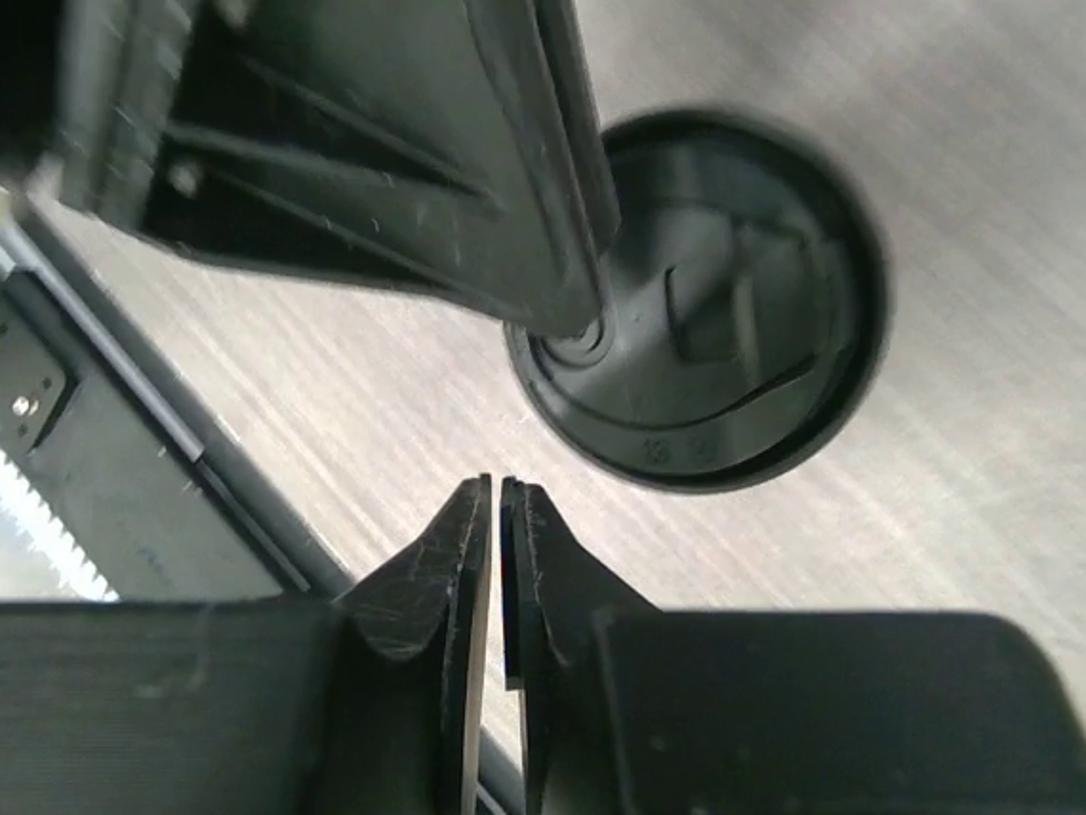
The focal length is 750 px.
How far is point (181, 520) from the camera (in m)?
0.391
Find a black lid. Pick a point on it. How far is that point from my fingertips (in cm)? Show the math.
Where the fingertips would meet: pixel (497, 501), depth ~ 14.9 cm
Black lid: pixel (730, 353), depth ~ 15.5 cm
Forward = object depth - fingertip depth = 15.5 - 14.9 = 0.6 cm
Right of the fingertips ~ 4.8 cm
Down from the fingertips ~ -3.0 cm
Total distance = sqrt(forward**2 + right**2 + down**2) = sqrt(0.6**2 + 4.8**2 + (-3.0)**2) = 5.7 cm
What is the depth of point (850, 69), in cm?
22.3
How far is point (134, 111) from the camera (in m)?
0.090
